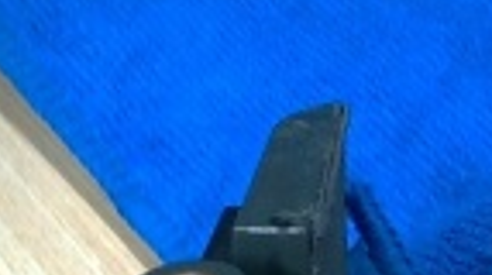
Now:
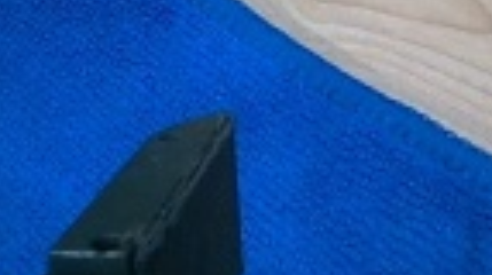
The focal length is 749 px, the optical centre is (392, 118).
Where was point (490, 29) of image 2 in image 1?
out of view
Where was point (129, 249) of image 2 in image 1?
on the gripper
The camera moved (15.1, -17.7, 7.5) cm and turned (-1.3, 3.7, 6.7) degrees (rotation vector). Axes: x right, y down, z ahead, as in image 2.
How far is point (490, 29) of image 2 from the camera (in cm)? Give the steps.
Same point in image 1: out of view, so can't triangulate
Depth ≈ 16.0 cm
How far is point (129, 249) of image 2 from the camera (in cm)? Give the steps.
Same point in image 1: it moves with the camera, so can't triangulate
Depth ≈ 6.5 cm
